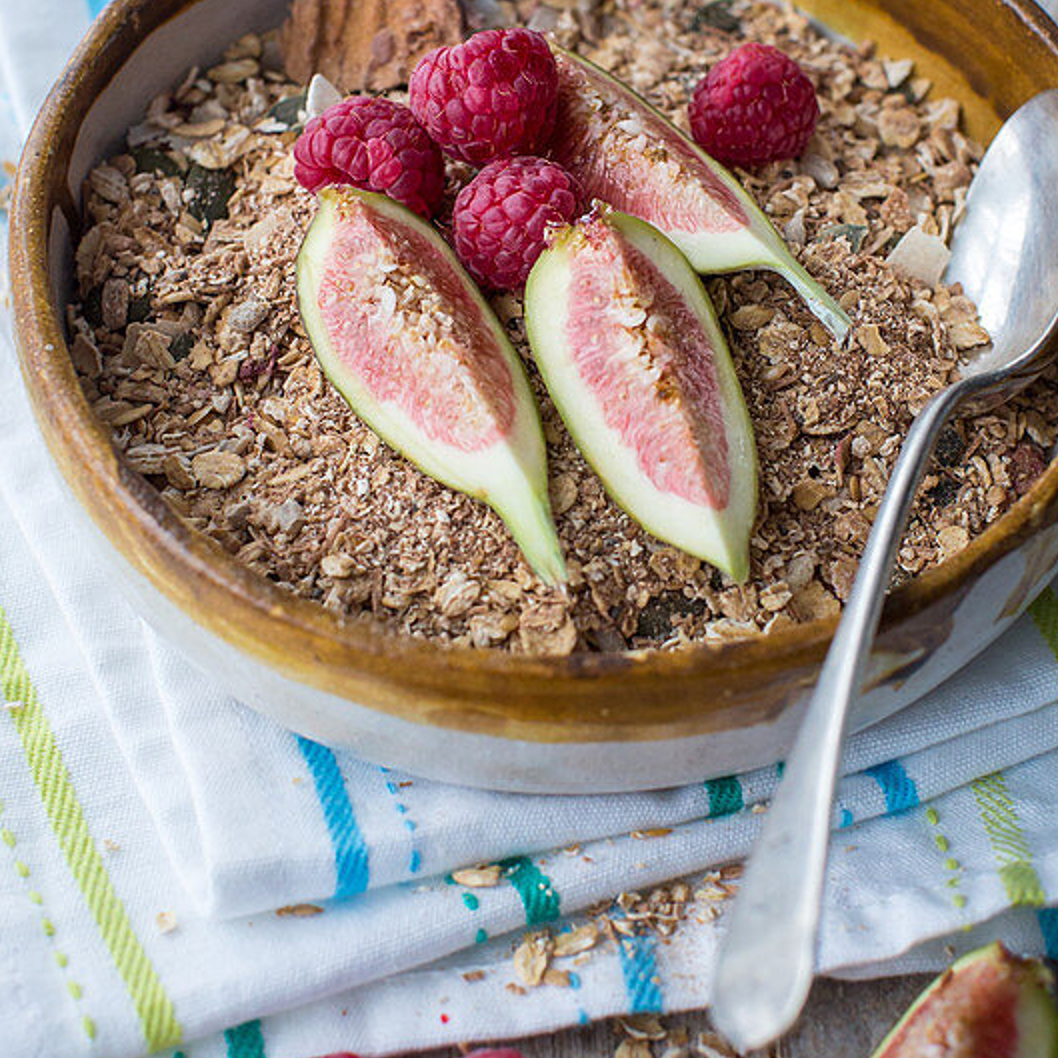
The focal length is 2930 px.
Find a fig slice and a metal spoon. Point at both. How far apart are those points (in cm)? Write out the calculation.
Fig slice: at (425, 359), depth: about 43.5 cm
Metal spoon: at (1023, 331), depth: about 45.3 cm
Difference across the image: about 9.2 cm
Depth difference = 45.3 - 43.5 = 1.8 cm
Distance = sqrt(difference across the image^2 + depth difference^2) = sqrt(9.2^2 + 1.8^2) = 9.4 cm
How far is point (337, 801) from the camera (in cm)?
43.4
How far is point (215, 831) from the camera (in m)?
0.428
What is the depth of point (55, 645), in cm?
45.9
